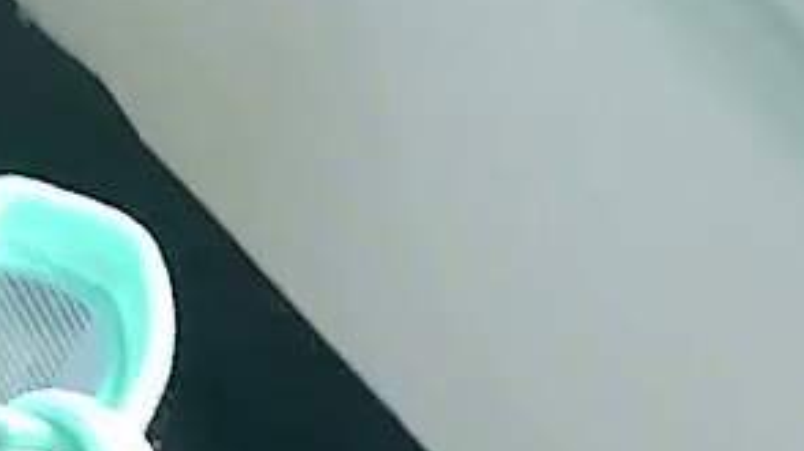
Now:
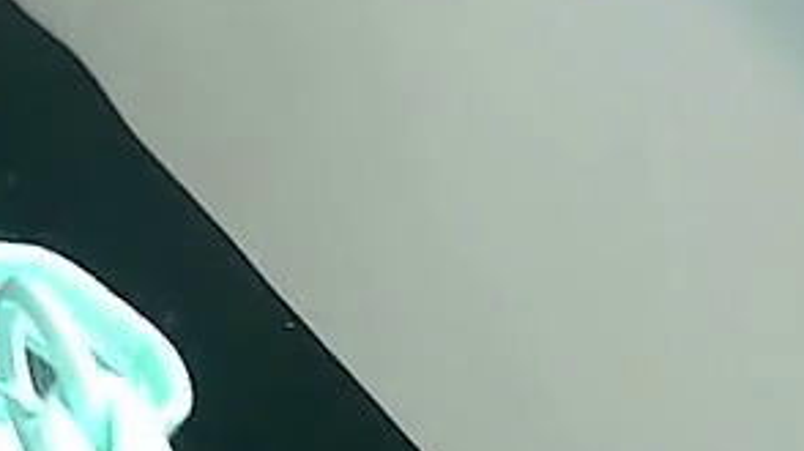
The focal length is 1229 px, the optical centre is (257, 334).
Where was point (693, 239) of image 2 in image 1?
[637, 240]
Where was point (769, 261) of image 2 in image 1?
[701, 259]
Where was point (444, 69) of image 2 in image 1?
[425, 92]
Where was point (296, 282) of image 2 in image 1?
[291, 283]
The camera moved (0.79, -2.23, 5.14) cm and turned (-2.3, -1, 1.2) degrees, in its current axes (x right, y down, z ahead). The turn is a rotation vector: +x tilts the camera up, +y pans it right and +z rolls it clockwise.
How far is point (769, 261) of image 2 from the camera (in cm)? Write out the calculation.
In image 1: (701, 259)
Lens distortion: small
With the camera's turn undone = (701, 259) rotated by (2.3, 1, -1.2) degrees = (725, 199)
Shift in y = 199 − 261 = -62 px
Pixels from centre = 199 − 334 = -135 px
Depth = (focal length × move down − pixels from centre × move ahead) ÷ shift = (1229 × (-2.23) − (-135) × 5.14) ÷ (-62) = (-2740.67 − (-693.9)) ÷ (-62) = -2046.77 ÷ (-62) = 33.0 cm
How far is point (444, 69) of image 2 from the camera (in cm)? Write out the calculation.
In image 1: (425, 92)
Lens distortion: small
With the camera's turn undone = (425, 92) rotated by (2.3, 1, -1.2) degrees = (443, 36)
Shift in y = 36 − 69 = -33 px
Pixels from centre = 36 − 334 = -298 px
Depth = (focal length × move down − pixels from centre × move ahead) ÷ shift = (1229 × (-2.23) − (-298) × 5.14) ÷ (-33) = (-2740.67 − (-1531.72)) ÷ (-33) = -1208.95 ÷ (-33) = 36.6 cm
